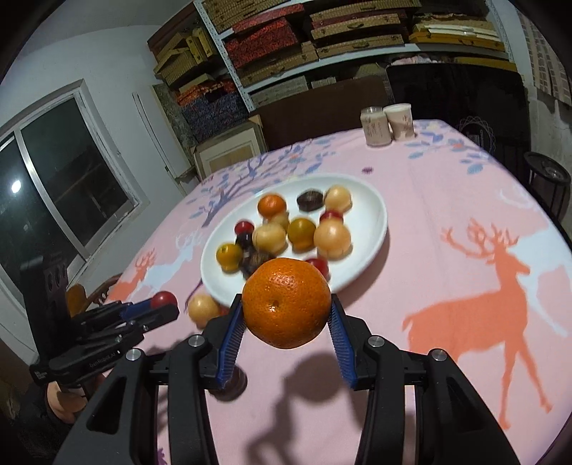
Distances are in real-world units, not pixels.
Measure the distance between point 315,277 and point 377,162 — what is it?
386mm

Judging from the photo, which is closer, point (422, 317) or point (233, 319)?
point (233, 319)

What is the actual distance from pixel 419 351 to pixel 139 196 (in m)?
1.682

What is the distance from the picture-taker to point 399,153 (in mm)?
399

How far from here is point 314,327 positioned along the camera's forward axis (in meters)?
0.102

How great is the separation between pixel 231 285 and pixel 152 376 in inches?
8.30

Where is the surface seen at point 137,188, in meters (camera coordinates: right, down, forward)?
(-1.057, -0.391, 1.249)

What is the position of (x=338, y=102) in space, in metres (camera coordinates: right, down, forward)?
(0.305, -0.849, 1.100)

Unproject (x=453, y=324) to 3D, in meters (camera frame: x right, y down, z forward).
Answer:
(0.144, 0.069, 0.141)

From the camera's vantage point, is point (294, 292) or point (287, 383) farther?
point (287, 383)

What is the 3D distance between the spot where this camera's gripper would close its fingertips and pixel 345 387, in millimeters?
92

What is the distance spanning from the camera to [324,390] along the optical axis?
0.150 metres

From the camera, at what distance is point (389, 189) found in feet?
1.046

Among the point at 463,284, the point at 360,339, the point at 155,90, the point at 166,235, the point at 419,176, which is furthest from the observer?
the point at 155,90

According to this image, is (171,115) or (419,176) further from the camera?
(171,115)

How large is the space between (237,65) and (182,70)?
1.870 feet

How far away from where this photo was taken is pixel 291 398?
0.504 ft

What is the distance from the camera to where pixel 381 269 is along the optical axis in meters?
0.219

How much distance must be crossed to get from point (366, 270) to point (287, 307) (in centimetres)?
15.5

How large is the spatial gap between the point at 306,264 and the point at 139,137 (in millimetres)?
1705

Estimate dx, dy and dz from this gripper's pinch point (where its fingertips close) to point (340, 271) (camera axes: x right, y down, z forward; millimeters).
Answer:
(55, -7, 100)

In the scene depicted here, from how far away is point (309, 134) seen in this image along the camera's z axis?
1.279 metres

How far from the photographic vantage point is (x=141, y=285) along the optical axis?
0.377 meters

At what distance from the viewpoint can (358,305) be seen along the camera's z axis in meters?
0.200

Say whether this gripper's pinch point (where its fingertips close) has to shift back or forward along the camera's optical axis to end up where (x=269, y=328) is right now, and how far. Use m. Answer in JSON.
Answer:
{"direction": "back", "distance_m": 0.030}

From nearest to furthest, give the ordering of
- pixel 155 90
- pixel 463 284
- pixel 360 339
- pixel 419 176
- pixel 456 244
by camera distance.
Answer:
pixel 360 339 < pixel 463 284 < pixel 456 244 < pixel 419 176 < pixel 155 90

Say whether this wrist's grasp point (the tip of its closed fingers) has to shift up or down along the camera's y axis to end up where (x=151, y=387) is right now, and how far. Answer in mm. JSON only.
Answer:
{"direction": "down", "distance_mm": 18}
